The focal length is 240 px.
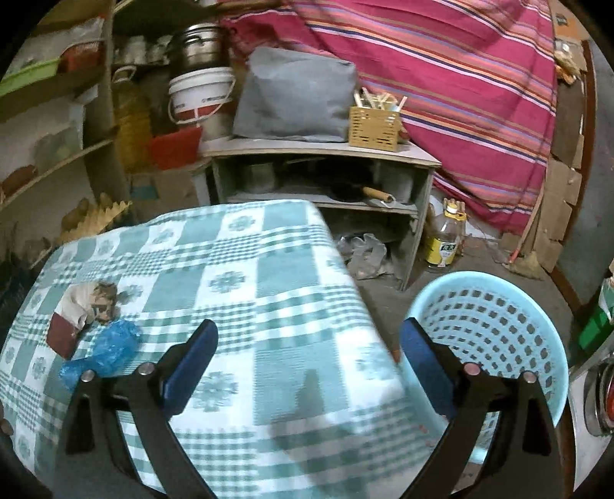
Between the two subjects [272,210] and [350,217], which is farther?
[350,217]

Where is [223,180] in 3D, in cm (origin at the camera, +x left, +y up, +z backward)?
(31.2, 26.5, -80.8)

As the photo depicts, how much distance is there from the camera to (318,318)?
0.818 feet

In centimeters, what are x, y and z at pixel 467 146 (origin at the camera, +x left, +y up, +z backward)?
(-76.5, 50.4, -85.5)

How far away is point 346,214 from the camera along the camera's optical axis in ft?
3.342

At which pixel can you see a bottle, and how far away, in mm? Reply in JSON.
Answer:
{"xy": [447, 238], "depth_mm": 951}

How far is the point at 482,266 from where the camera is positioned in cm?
106.7

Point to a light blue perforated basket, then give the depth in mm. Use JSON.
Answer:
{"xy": [495, 330], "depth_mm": 270}

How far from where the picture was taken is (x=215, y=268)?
326mm

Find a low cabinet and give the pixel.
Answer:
[322,177]

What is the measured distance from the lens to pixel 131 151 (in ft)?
2.247

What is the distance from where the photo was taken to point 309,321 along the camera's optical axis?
24.6 centimetres

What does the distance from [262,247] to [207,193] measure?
0.511 m

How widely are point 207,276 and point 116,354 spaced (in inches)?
6.72

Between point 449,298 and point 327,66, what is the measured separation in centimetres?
74.5

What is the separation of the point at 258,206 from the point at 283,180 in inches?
20.41

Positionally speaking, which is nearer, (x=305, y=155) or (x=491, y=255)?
(x=305, y=155)

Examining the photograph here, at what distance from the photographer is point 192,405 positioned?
16.3 cm

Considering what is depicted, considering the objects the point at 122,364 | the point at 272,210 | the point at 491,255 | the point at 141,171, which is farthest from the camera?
the point at 491,255

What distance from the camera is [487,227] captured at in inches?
46.46
